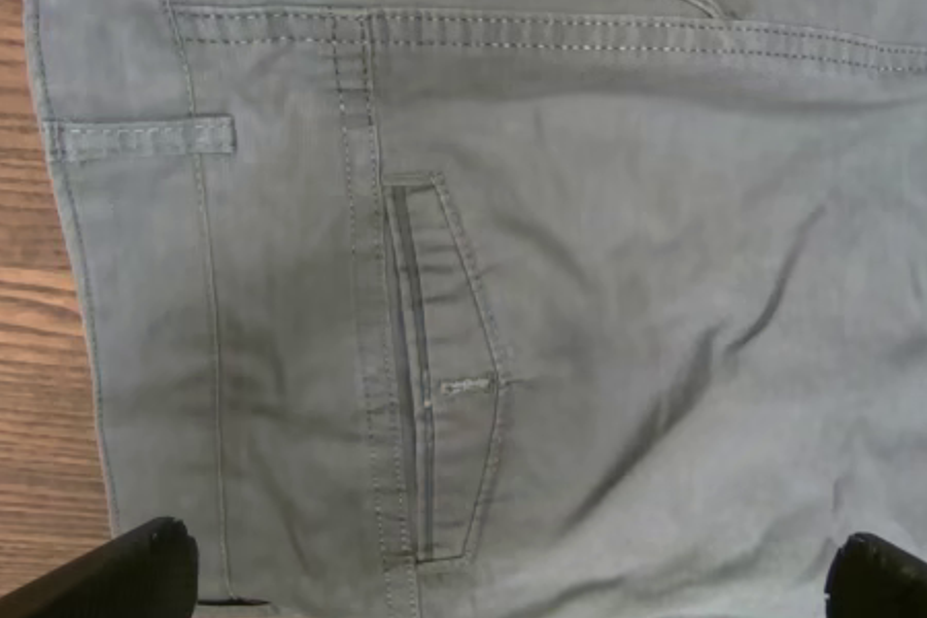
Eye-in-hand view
* **gripper approach offset of the grey cloth at (x=608, y=291):** 0.160 m
* **side offset from the jaws to the grey cloth at (x=608, y=291):** Right: 0.034 m
